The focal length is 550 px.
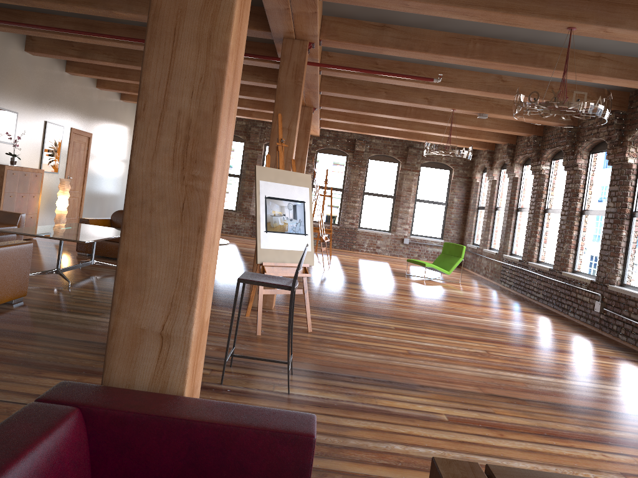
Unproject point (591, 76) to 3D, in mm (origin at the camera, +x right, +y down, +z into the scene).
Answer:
(3110, -1561, 6298)

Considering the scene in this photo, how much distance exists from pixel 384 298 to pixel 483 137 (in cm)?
554

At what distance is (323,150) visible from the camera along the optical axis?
1563 centimetres

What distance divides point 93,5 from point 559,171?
8.21 metres

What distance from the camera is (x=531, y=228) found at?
10.7 meters

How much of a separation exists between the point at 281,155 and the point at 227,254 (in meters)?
5.78

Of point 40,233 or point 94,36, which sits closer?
point 40,233

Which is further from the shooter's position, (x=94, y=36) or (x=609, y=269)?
(x=609, y=269)

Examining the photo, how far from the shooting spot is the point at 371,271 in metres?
11.6

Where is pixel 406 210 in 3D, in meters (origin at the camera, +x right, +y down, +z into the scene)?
(2.46, -0.08, 15.52)

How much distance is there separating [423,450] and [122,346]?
76.0 inches

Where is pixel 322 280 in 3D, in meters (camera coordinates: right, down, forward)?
(0.06, 1.12, 9.21)

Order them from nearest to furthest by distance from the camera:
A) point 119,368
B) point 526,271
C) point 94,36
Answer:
1. point 119,368
2. point 94,36
3. point 526,271

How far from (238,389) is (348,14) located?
4.25m

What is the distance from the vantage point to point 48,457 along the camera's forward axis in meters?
1.42

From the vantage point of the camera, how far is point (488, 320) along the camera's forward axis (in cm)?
753

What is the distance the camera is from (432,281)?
11.1 metres

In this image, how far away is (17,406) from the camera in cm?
294

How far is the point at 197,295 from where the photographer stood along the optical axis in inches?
74.1

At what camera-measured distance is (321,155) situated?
15671 millimetres

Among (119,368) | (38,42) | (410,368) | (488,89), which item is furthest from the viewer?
(38,42)

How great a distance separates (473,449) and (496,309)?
18.8 feet

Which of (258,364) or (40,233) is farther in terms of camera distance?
(40,233)
